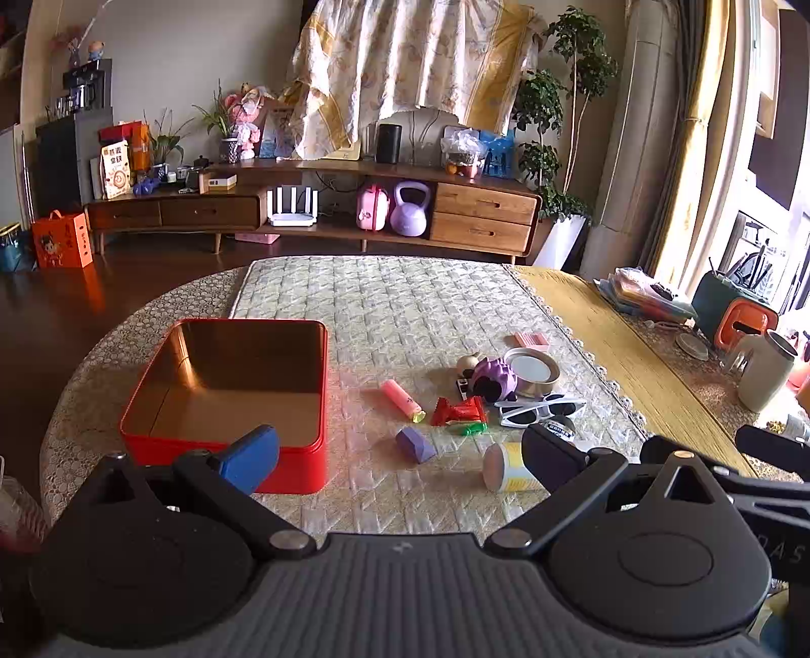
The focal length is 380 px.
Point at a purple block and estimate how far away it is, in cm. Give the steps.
Position in the image: (415, 444)
Opposite edges: (401, 430), (427, 460)
Span in the image = sqrt((427 - 401)^2 + (460 - 430)^2) = 40 px
Physical span ≈ 3.8 cm
Depth = focal length * physical span / span in the image = 380 * 3.8 / 40 = 36.1 cm
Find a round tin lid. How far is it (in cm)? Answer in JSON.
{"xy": [532, 369], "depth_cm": 45.7}
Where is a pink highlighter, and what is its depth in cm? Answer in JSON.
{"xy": [402, 399], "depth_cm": 39.8}
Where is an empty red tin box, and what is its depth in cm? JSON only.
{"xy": [222, 389], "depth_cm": 38.9}
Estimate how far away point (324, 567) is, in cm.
5.3
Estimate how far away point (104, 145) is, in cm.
148.7
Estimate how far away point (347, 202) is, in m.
1.963
